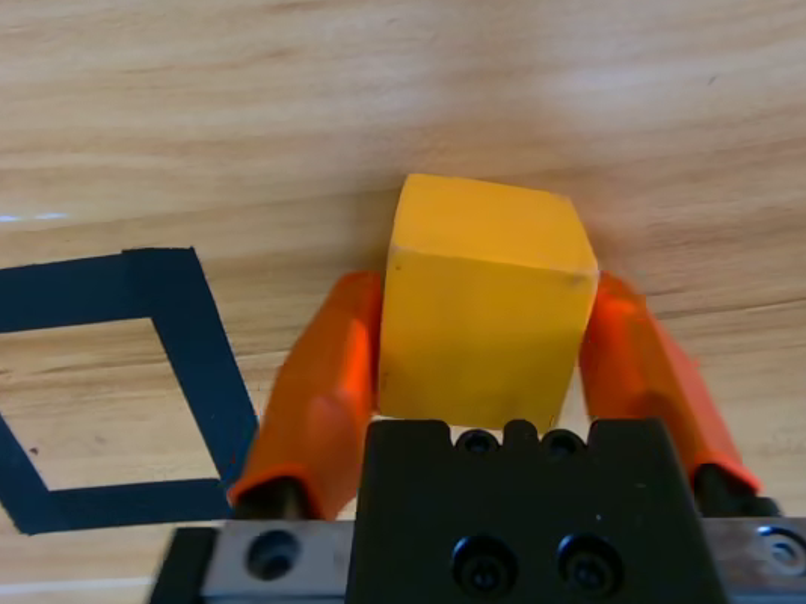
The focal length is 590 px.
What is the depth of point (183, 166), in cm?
14.1
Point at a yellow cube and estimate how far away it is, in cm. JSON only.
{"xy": [491, 269], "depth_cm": 10.9}
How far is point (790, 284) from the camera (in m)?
0.15
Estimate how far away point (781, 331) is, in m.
0.15
